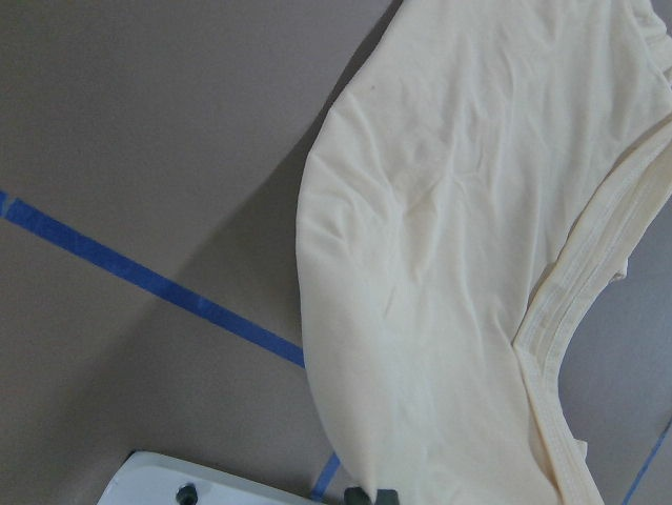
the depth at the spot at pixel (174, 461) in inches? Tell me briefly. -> Looks like 10.2 inches.
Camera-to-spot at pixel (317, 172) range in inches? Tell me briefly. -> It's roughly 10.0 inches from the lens.
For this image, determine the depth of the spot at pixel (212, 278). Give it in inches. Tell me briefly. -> It's roughly 10.2 inches from the lens.
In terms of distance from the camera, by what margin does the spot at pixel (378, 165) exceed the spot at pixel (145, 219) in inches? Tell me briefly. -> The spot at pixel (378, 165) is farther by 1.5 inches.
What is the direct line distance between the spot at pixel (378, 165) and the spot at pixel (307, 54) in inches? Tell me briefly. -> The distance is about 2.8 inches.
